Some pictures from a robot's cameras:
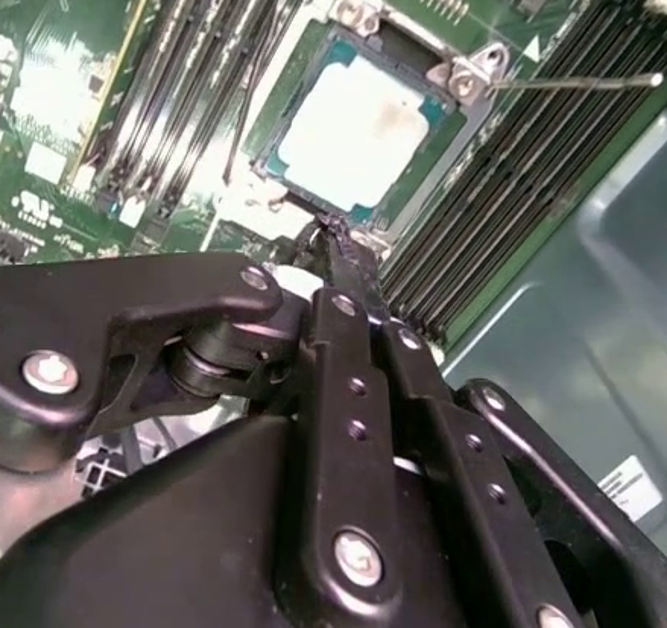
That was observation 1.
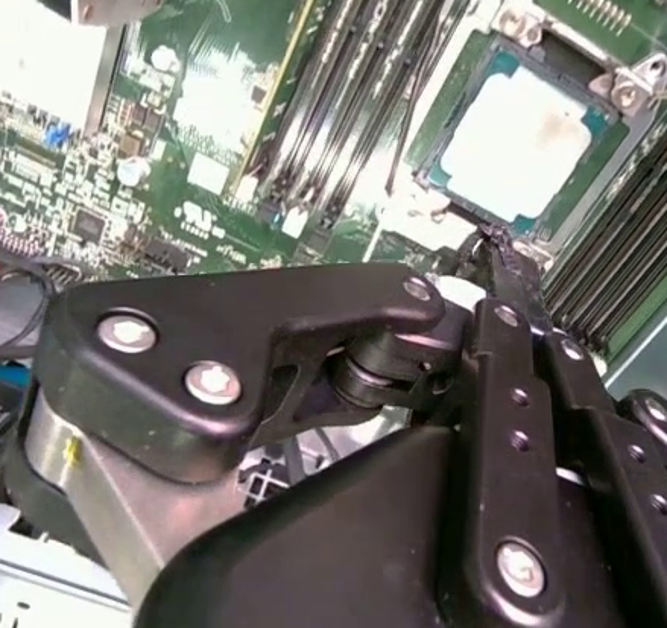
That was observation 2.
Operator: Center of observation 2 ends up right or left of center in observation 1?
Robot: Left.
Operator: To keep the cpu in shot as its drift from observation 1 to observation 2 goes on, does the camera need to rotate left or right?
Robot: Right.
